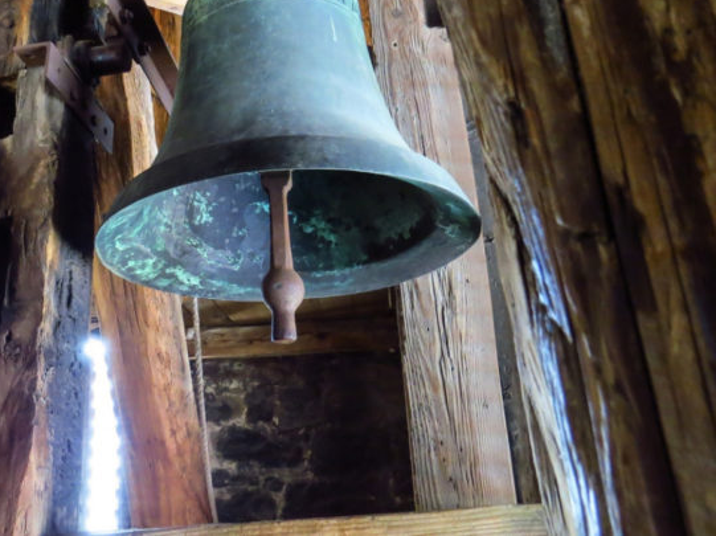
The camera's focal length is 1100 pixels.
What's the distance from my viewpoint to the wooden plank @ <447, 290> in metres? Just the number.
2.66
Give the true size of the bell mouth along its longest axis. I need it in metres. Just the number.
0.81
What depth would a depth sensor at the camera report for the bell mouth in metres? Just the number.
2.42
